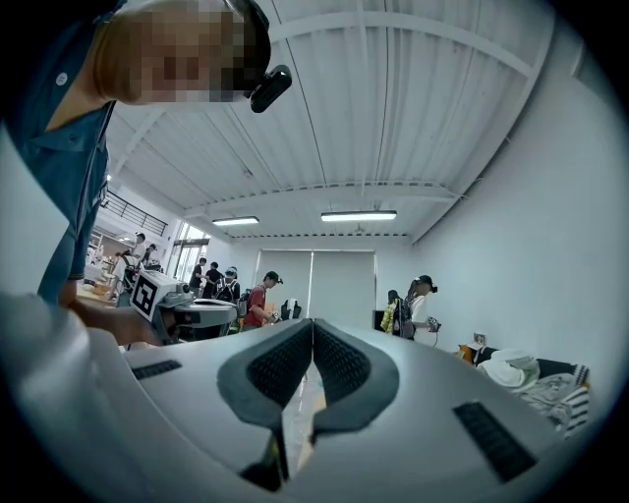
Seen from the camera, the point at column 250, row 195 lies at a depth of 234.1 cm.
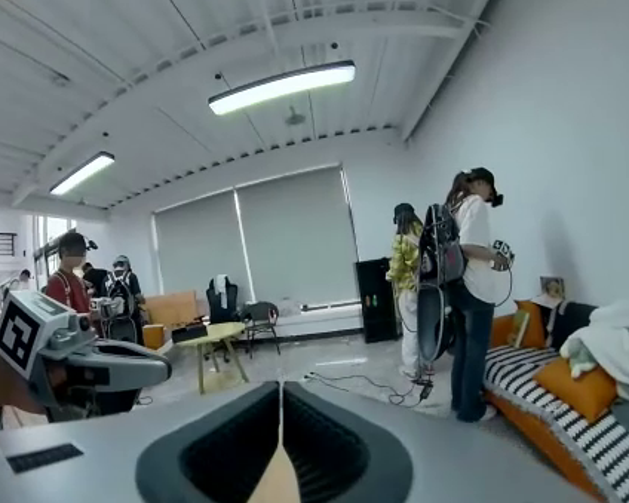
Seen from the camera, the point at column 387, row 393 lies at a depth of 151.8 cm.
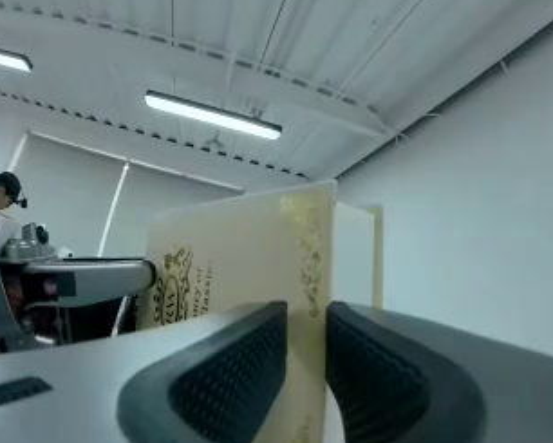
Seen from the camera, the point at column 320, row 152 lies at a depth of 308.8 cm.
